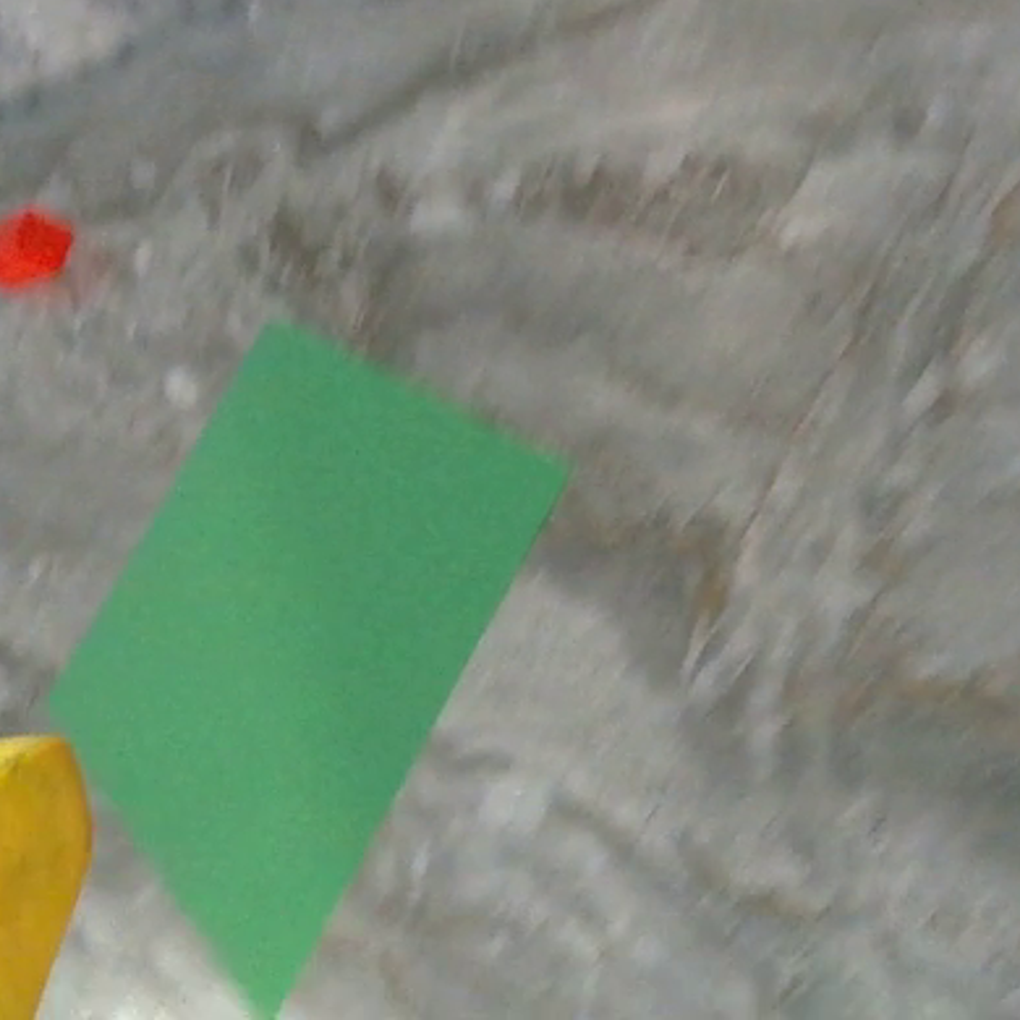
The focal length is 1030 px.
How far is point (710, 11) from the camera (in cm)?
37.7
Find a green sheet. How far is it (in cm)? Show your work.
Pixel: (255, 686)
Opposite edges: (157, 867), (414, 391)
Size in the image = √((414 - 157)² + (867 - 391)²) = 541 px
True size ≈ 19.4 cm
Distance from the camera = focal length · true size / size in the image = 1030 · 19.4 / 541 = 36.9 cm
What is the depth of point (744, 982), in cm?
24.0
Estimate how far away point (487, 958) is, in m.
0.279
